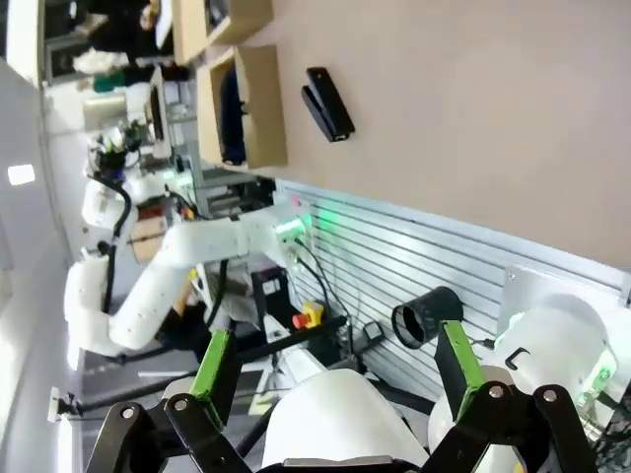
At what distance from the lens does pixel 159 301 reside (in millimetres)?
834

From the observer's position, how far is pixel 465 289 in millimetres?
565

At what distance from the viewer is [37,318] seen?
114.83 inches

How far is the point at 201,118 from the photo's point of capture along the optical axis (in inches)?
35.16

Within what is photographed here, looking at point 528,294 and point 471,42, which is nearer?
point 471,42

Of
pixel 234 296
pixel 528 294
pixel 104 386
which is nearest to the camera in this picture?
pixel 528 294

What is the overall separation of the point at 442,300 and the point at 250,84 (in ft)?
1.699

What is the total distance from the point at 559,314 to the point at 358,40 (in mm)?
443

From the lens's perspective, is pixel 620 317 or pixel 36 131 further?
pixel 36 131

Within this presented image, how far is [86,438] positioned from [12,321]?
1.546 metres

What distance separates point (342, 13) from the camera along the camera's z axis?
43.9 centimetres

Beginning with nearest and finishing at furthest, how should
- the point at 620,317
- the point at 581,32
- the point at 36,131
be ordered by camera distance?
the point at 581,32 < the point at 620,317 < the point at 36,131

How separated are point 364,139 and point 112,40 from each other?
2288 mm

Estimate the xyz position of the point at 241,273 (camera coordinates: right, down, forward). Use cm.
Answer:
(-59.0, 23.6, 280.1)

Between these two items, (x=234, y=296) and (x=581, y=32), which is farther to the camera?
(x=234, y=296)

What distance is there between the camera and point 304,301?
1159 mm

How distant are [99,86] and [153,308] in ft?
15.362

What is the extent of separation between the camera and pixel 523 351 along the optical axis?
33.6 centimetres

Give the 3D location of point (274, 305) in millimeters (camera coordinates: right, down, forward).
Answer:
(-279, 424, 2414)

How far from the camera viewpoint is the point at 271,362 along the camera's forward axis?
4.019 ft

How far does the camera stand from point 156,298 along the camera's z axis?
0.828 m

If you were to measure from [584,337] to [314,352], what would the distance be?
2.590ft

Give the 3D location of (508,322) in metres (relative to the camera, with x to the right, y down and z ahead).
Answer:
(0.292, 0.120, 0.483)
